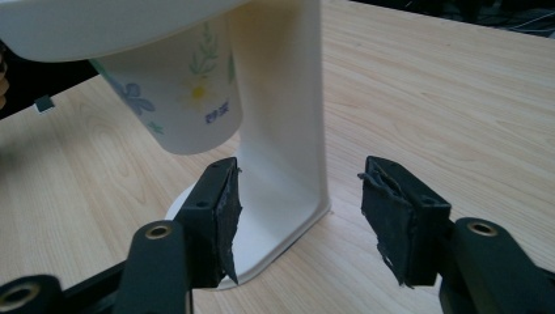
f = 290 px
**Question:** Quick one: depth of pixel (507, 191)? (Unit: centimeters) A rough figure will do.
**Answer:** I'd estimate 22 centimeters.

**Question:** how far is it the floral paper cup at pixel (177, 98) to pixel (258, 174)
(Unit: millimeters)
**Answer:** About 136 millimeters.

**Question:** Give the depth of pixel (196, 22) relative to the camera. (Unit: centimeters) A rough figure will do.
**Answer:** 9 centimeters from the camera.

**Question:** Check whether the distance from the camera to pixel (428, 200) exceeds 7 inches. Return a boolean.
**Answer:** false

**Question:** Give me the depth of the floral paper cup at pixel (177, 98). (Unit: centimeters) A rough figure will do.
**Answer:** 12 centimeters or so.

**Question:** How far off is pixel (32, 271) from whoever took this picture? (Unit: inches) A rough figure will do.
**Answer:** I'd say 9 inches.

